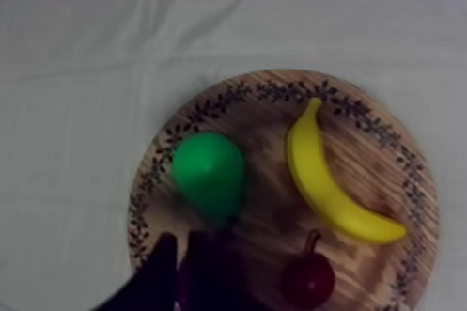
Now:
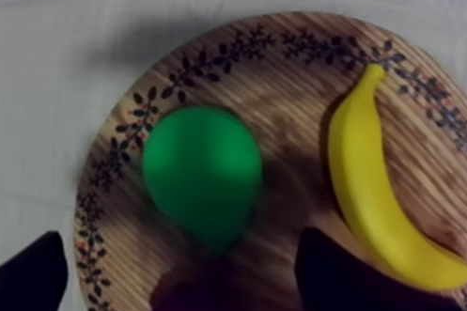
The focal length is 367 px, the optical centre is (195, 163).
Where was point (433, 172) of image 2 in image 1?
[366, 163]
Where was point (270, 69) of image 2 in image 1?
[250, 107]
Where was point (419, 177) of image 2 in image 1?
[356, 168]
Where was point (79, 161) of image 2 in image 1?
[130, 175]
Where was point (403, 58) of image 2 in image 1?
[336, 91]
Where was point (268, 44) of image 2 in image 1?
[247, 92]
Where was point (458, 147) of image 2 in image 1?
[382, 145]
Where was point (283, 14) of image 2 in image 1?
[256, 72]
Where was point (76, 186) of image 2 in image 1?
[129, 191]
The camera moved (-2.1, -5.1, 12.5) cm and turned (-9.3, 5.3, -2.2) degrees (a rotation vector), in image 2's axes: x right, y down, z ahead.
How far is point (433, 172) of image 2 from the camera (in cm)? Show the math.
In image 1: (366, 163)
Lens distortion: too large to triangulate
Depth by eye ≈ 19.3 cm
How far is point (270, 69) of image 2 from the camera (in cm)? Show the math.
In image 1: (250, 107)
Lens distortion: small
With the camera's turn undone = (250, 107) rotated by (9.3, -5.3, 2.2) degrees = (220, 46)
Parallax in x = 220 - 270 = -50 px
Pixels from centre = 220 - 195 = 25 px
Depth = (focal length · move right - pixels from centre · move ahead) / parallax = (367 · (-2.1) - 25 · 12.5) / (-50) = (-770.7 - 312.5) / (-50) = -1083.2 / (-50) = 21.7 cm
